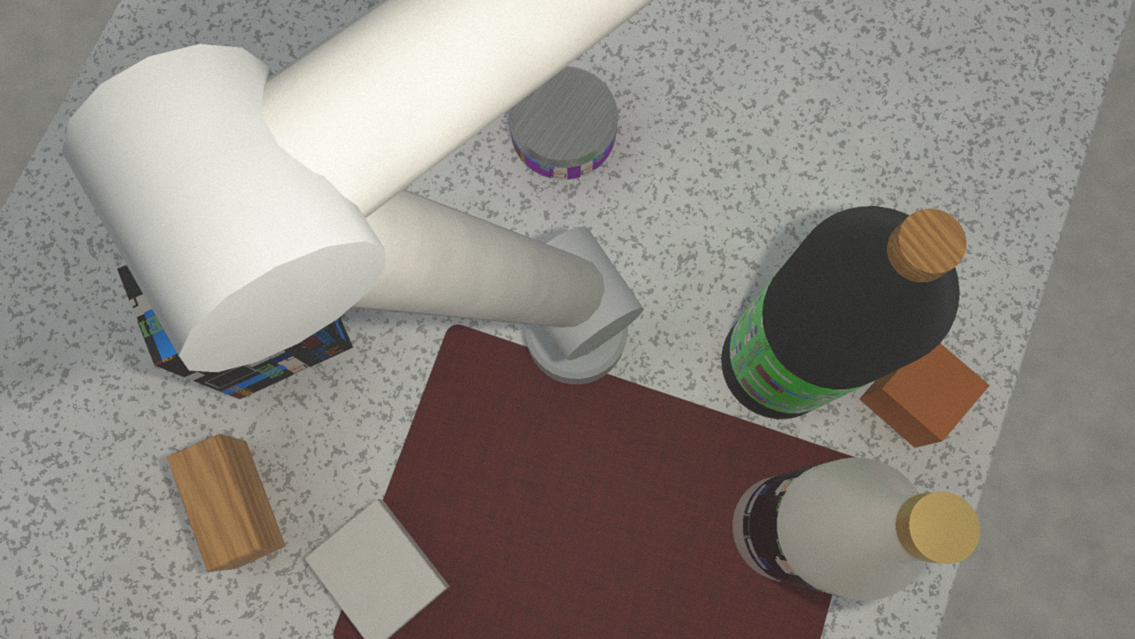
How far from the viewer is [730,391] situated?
71.6 cm

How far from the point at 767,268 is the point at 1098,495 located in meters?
1.03

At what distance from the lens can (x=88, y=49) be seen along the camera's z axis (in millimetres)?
1623

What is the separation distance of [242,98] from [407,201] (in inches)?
3.38

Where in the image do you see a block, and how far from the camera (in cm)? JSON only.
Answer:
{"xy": [926, 397], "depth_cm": 66.1}

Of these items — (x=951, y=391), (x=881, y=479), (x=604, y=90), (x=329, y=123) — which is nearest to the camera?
(x=329, y=123)

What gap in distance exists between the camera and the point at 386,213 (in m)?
0.29

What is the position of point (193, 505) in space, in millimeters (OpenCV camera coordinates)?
(-255, 127, 640)

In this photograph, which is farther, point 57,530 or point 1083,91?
point 1083,91

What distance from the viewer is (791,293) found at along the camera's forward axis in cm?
49.6

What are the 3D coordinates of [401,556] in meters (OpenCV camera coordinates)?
(-0.118, 0.168, 0.666)

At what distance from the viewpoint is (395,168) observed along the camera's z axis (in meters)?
0.25

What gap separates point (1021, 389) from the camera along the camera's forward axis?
1497mm

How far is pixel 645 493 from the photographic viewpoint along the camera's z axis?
2.289 feet

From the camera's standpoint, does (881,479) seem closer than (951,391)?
Yes

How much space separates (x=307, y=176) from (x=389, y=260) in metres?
0.06

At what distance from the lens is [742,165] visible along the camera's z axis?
0.76 metres

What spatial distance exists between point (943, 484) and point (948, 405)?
76mm
